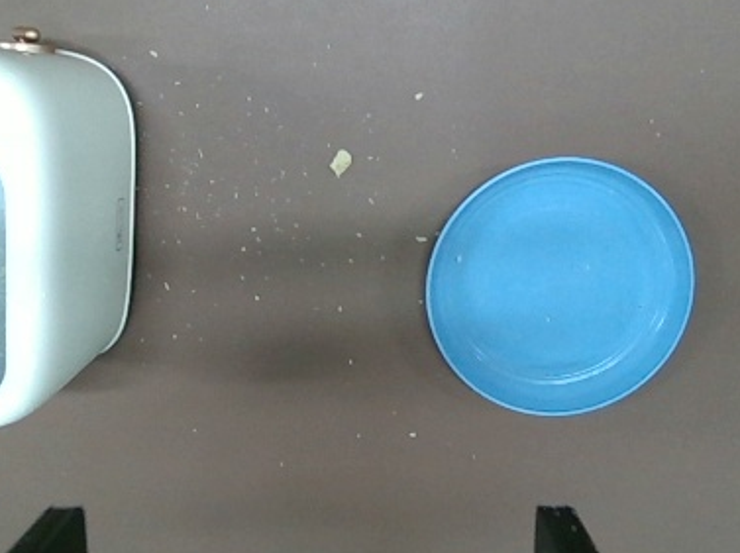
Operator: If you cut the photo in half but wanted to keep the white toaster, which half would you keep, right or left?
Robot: Left
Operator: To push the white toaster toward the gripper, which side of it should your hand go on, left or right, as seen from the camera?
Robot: Left
